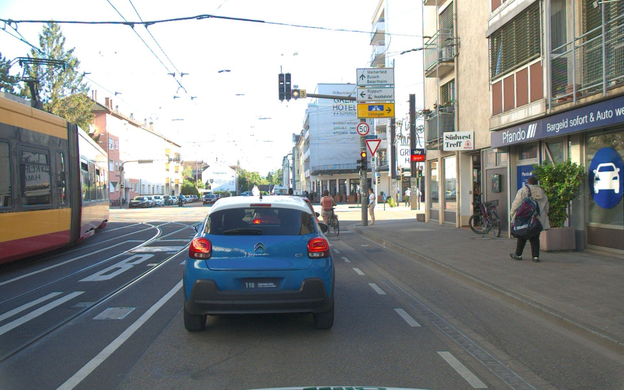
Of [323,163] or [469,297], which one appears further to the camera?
[323,163]

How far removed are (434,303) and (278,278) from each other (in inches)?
116

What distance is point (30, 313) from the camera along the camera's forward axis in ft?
22.2

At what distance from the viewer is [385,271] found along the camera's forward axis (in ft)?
34.9

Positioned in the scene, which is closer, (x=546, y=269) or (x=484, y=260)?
(x=546, y=269)

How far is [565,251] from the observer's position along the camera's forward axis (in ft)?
37.1

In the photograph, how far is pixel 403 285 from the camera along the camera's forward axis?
9.09m

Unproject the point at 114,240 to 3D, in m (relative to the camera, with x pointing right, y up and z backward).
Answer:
(-6.75, -1.54, -17.45)

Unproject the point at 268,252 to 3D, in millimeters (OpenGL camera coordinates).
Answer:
(-508, -609, -5541)

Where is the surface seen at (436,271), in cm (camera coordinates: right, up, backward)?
(233, -148, -1019)

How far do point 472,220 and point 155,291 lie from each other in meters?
10.9

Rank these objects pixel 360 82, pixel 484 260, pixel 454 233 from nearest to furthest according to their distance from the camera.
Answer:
pixel 484 260, pixel 454 233, pixel 360 82

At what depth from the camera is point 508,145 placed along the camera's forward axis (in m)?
14.7

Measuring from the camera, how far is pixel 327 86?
74055mm

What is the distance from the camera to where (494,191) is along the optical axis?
16272 mm

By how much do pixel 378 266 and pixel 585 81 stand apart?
5926mm

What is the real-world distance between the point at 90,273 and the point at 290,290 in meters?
6.36

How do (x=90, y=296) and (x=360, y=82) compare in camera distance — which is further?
(x=360, y=82)

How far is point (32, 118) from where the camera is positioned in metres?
11.1

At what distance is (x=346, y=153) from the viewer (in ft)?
244

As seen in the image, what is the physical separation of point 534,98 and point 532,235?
397cm

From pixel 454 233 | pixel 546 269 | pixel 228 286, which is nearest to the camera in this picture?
pixel 228 286

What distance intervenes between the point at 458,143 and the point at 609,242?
754 centimetres
